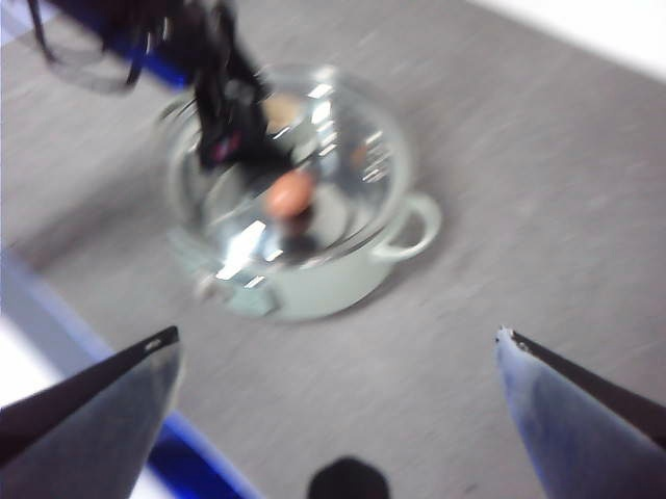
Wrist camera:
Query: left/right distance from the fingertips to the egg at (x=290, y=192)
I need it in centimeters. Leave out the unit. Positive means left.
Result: 5.1
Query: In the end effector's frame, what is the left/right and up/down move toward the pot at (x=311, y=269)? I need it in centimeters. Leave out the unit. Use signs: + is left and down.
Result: 2.4, 8.6
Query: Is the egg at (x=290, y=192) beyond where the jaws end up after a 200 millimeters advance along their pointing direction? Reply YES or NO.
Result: YES
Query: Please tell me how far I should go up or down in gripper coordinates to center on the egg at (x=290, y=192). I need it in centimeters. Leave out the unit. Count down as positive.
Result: 4.9
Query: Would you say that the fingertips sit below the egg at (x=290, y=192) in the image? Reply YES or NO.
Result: YES
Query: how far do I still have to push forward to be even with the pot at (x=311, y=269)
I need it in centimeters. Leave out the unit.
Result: 24.2
